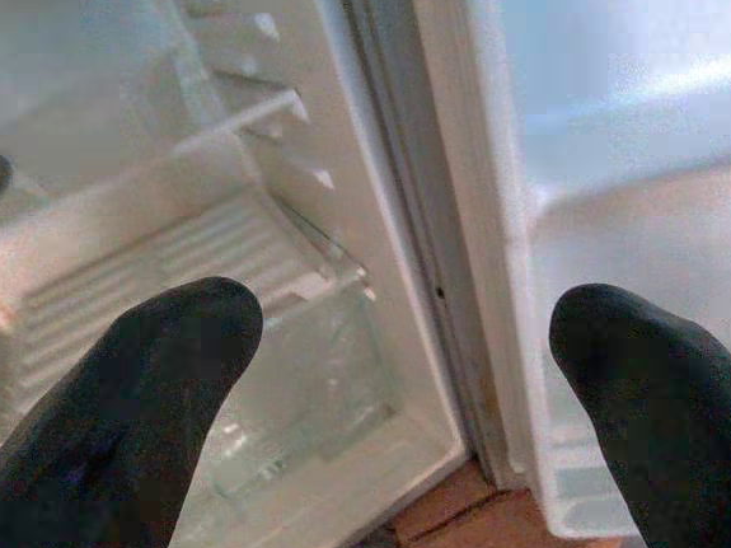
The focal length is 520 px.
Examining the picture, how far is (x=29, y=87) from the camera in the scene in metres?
0.517

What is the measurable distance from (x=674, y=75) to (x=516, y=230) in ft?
0.417

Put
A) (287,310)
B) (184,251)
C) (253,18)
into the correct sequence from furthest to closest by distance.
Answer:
(184,251) > (287,310) > (253,18)

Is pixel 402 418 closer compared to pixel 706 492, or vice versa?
pixel 706 492

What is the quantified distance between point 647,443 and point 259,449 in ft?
1.861

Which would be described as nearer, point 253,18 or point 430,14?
point 430,14

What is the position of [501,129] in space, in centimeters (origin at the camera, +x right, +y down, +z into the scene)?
(5.8, -6.2, 21.9)

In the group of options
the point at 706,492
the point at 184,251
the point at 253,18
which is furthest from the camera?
the point at 184,251

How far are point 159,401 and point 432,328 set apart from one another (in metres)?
0.419

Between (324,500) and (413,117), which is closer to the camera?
(413,117)

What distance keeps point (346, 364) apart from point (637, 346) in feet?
1.714

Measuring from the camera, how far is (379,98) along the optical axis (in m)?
0.334

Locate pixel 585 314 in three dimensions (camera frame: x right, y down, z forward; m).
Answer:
(0.040, 0.007, 0.093)

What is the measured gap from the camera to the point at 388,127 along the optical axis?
34.5 centimetres

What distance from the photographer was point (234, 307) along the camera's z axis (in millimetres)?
94

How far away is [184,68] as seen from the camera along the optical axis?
1.860 ft

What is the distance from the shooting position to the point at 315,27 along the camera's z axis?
1.081ft

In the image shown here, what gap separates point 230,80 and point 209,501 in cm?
46.4

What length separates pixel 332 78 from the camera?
1.149 feet

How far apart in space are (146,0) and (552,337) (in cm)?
58.1

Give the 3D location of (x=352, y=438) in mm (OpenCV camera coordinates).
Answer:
(-16, 207, 643)

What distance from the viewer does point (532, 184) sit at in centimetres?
25.1

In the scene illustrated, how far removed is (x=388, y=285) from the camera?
0.484 meters
